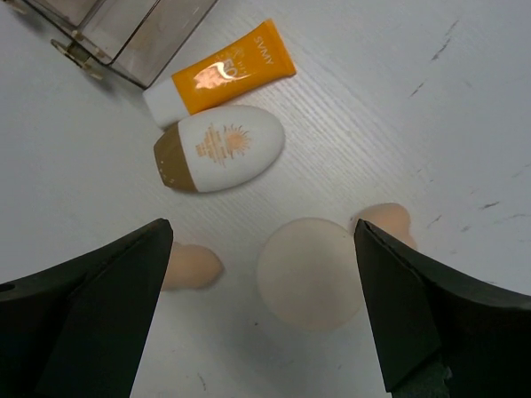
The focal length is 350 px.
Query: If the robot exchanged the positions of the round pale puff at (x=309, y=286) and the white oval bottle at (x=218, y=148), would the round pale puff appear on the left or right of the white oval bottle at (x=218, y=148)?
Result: left
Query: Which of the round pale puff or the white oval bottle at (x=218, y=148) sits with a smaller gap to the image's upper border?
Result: the white oval bottle
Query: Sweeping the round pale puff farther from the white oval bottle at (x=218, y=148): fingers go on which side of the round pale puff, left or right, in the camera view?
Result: left
